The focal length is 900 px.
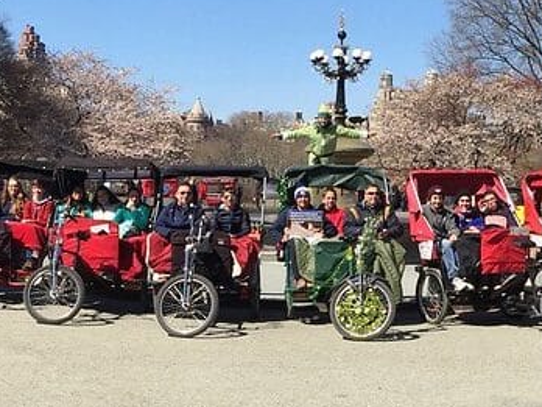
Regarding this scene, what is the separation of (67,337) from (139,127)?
43.9 m

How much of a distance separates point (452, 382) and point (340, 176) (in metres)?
4.69

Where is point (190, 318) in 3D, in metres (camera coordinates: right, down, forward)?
(-0.81, 1.18, 9.36)

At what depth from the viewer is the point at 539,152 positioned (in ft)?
195

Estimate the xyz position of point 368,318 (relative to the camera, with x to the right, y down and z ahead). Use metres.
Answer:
(0.99, 1.17, 9.10)

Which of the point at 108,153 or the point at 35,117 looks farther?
the point at 108,153

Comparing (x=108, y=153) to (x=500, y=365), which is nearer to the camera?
(x=500, y=365)

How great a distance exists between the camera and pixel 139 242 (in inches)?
393

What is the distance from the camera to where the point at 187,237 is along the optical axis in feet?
31.2

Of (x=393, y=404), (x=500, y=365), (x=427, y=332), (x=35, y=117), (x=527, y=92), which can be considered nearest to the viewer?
(x=393, y=404)

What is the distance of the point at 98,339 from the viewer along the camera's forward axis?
9.03 metres

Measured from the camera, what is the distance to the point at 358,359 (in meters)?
8.16

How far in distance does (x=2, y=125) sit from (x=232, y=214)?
1083 inches

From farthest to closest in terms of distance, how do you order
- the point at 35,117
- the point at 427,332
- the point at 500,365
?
the point at 35,117 > the point at 427,332 > the point at 500,365

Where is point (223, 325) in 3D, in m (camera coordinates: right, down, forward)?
(-0.51, 1.33, 9.99)

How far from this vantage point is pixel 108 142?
50.2 m

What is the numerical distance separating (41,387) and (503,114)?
4331cm

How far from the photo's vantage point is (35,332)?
30.6 ft

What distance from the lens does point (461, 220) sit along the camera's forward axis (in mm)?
10596

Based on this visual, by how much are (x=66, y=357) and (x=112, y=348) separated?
1.76ft

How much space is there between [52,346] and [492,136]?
42241mm

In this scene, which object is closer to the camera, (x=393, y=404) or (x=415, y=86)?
(x=393, y=404)

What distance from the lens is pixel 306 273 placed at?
9570 millimetres
